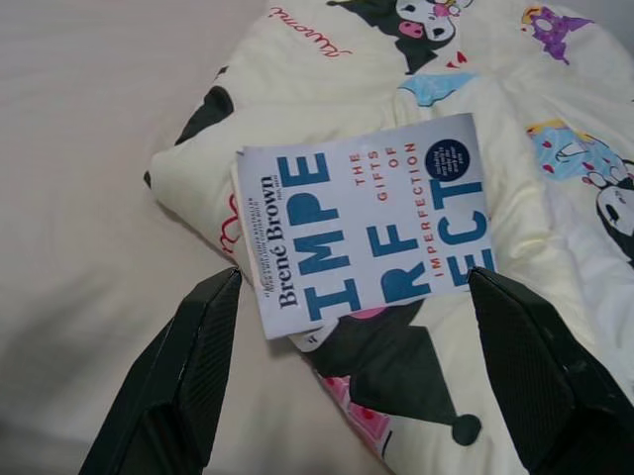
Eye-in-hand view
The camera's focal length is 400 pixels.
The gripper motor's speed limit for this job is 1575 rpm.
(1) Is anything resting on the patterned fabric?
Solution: Yes, a paperback is lying on it.
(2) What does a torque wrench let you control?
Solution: How tightly a bolt is turned
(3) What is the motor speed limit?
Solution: 1575 rpm
(4) Can you tell how far the book at x=364, y=229 is from the camera? A rough figure will do. Reply in plain English.
Solution: The scene depth at the book at x=364, y=229 is 319 mm.
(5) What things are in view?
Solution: A book, a cartoon-print blanket, a pale sheet, black gripper fingers
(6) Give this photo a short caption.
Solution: Gripper above a Brené Brown book on a cartoon blanket
(7) which of pixel x=265, y=190 and pixel x=116, y=310 does the camera see from farther away
Reply in plain English.
Solution: Of pixel x=265, y=190 and pixel x=116, y=310, the more distant from the viewpoint is pixel x=116, y=310.
